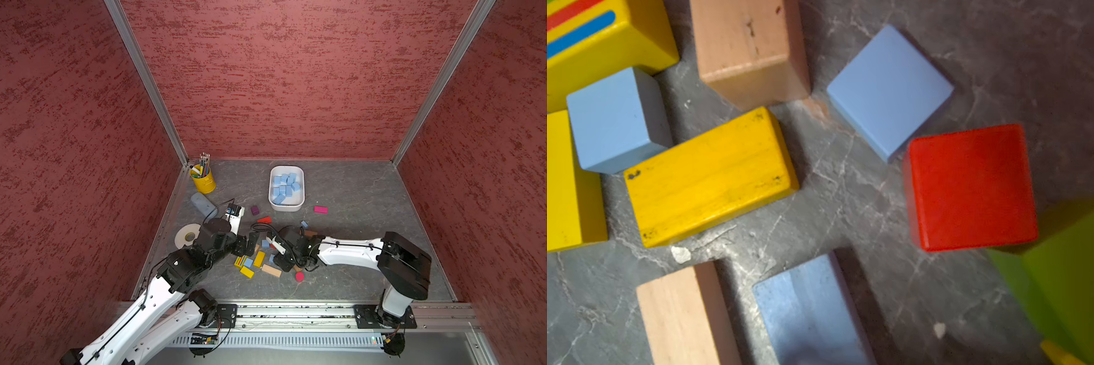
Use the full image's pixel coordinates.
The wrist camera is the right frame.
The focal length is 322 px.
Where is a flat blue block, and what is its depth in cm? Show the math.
Location: (888, 90)
Endpoints: (853, 58), (922, 125)
Span in the image = √((922 - 853)² + (125 - 58)²) = 96 px
Actual span ≈ 3.0 cm
Depth = focal length · actual span / span in the image = 322 · 3.0 / 96 = 10.1 cm
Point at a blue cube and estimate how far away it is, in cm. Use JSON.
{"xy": [615, 120], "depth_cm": 12.0}
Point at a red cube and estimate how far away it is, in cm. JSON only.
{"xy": [969, 188], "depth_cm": 8.5}
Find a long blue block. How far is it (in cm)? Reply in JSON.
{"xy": [809, 322], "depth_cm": 10.5}
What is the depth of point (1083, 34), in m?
0.108
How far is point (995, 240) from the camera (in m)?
0.083
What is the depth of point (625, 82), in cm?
11.9
